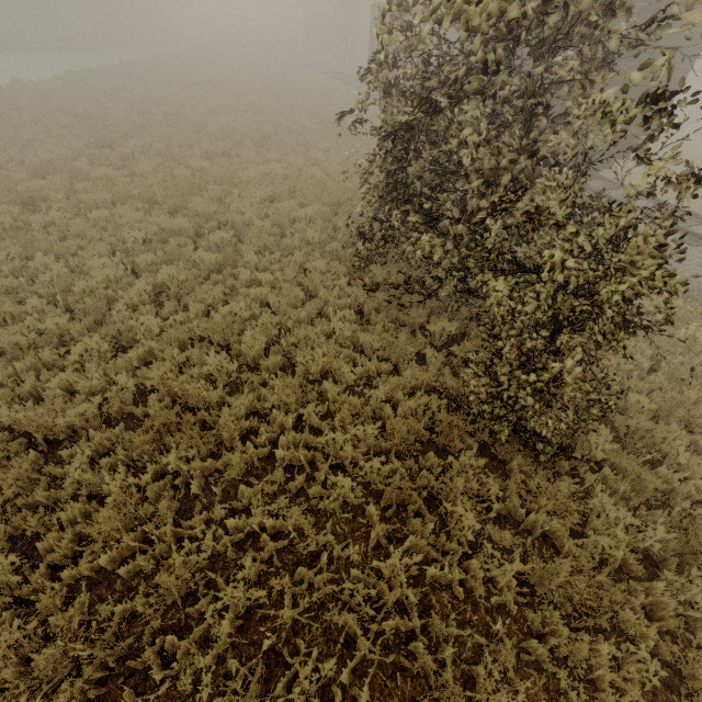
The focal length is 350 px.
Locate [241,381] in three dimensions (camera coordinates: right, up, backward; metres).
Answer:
(-1.98, -0.55, -6.36)

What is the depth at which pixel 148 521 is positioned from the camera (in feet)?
14.1

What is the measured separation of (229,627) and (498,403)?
12.4 feet

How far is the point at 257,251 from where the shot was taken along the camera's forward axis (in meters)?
9.30

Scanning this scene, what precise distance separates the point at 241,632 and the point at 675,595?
5.01m

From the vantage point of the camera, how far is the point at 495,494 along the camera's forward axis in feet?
15.8

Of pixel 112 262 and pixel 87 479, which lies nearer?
pixel 87 479

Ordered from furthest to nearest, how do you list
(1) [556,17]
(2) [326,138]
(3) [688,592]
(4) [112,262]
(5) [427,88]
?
(2) [326,138] > (4) [112,262] > (5) [427,88] > (3) [688,592] > (1) [556,17]

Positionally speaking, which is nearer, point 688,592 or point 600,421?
point 688,592

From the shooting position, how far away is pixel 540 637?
12.8 feet

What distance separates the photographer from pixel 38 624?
376cm

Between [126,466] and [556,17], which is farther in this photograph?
[126,466]

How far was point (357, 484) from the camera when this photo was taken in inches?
200

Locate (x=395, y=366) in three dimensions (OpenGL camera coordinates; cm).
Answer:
(86, -31, -682)

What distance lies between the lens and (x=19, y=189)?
35.6ft

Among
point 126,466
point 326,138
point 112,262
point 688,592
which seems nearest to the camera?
point 688,592

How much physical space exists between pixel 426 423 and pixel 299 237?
6.41 metres

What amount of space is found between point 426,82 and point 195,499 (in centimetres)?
721

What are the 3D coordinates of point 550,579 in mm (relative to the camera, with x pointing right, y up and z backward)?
(2302, -2644, -4059)

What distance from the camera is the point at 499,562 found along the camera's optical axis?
14.5 feet

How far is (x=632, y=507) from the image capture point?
4.87 metres
